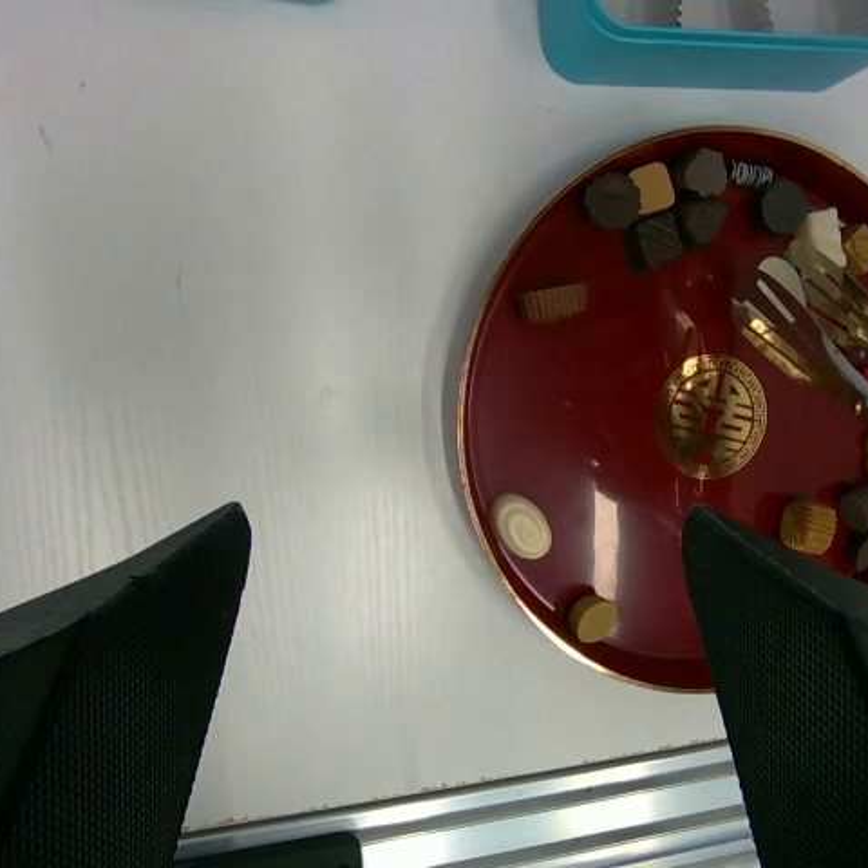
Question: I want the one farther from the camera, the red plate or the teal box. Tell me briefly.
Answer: The red plate, I'd say.

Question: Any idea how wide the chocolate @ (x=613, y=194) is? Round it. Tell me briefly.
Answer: The chocolate @ (x=613, y=194): about 3 centimetres.

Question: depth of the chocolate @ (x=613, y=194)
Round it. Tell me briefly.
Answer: Looks like 35 centimetres.

